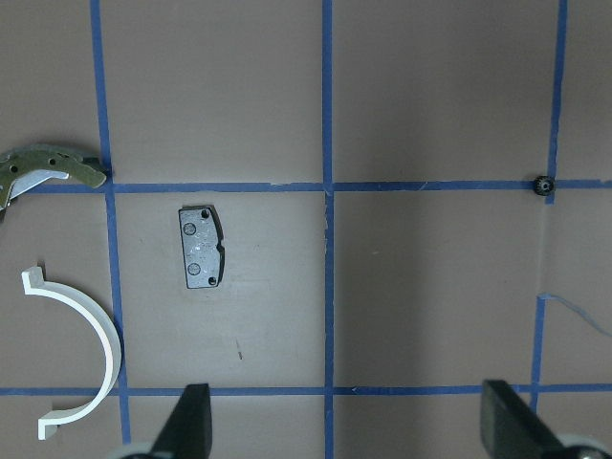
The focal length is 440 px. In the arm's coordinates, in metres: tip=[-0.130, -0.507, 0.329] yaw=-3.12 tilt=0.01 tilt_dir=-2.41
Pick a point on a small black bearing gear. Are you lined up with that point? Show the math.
Small black bearing gear: at (542, 184)
Spot straight below the gripper: (320, 250)
Error right in the picture ≈ 0.239 m
Error up in the picture ≈ 0.069 m
Picture right, in the arm's axes = (cos(yaw), sin(yaw)) = (cos(-3.12), sin(-3.12)) = (-1.000, -0.022)
Picture up, in the arm's axes = (-sin(yaw), cos(yaw)) = (0.022, -1.000)
Move = error right × picture right + error up × picture up = 0.239 × (-1.000, -0.022) + 0.069 × (0.022, -1.000) = (-0.237, -0.074) m
Target = tip + move = (-0.130, -0.507) + (-0.237, -0.074) = (-0.367, -0.581) m
Distance to move = √((-0.237)² + (-0.074)²) = 0.248 m
Lined up (within 0.02 m)? 0.248 ≥ 0.02, so no
